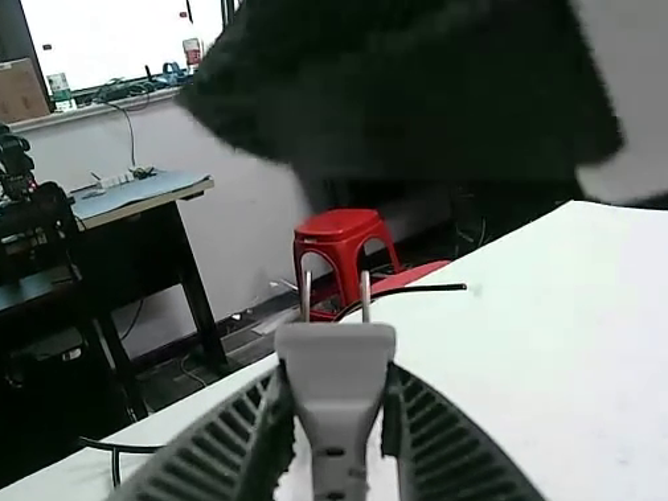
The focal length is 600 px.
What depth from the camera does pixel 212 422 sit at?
10.3cm

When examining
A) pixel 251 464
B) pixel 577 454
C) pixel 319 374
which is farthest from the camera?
pixel 577 454

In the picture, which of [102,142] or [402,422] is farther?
[102,142]

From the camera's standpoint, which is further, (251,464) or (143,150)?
(143,150)

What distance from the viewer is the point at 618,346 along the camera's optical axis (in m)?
0.40

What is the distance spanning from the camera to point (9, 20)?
78.30 inches

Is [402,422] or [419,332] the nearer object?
[402,422]

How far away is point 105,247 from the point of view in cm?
160.2

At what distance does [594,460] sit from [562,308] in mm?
175

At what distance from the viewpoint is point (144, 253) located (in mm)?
1658

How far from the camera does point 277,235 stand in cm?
240.9

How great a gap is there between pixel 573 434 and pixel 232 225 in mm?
2050

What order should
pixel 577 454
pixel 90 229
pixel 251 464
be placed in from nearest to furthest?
pixel 251 464
pixel 577 454
pixel 90 229

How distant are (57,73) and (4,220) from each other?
87.7cm

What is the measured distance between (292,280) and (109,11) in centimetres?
119.3

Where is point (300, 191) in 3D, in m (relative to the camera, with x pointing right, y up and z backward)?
(-0.134, 0.241, -2.431)

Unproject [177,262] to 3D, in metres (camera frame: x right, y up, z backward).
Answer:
(-0.445, -0.034, -1.710)

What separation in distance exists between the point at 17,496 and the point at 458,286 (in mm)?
415

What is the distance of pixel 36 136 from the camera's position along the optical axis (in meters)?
1.97

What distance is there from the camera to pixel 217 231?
2.29m

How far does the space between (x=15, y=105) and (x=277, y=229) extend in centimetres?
98.8

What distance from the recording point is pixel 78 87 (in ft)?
6.95

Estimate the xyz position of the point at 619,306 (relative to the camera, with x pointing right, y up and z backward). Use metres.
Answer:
(0.216, -0.042, -0.451)
